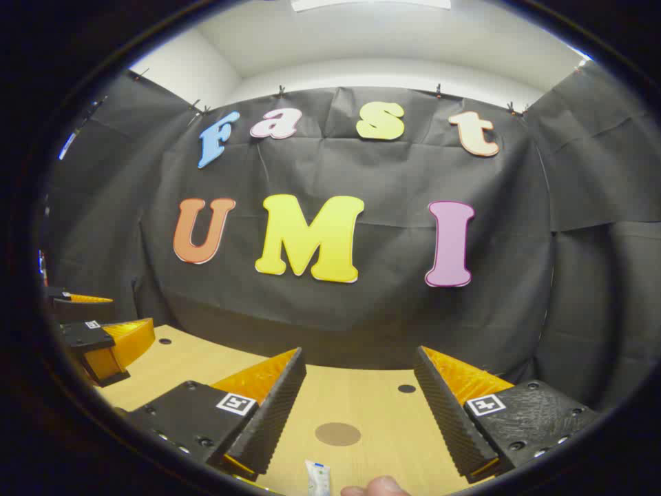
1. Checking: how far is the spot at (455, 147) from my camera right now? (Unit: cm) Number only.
69.7
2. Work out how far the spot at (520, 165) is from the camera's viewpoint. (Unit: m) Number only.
0.596
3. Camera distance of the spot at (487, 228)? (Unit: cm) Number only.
59.9
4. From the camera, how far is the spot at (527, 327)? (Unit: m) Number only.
0.506
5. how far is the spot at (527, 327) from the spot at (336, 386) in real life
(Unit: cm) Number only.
70.4
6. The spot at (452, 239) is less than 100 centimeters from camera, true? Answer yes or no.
yes
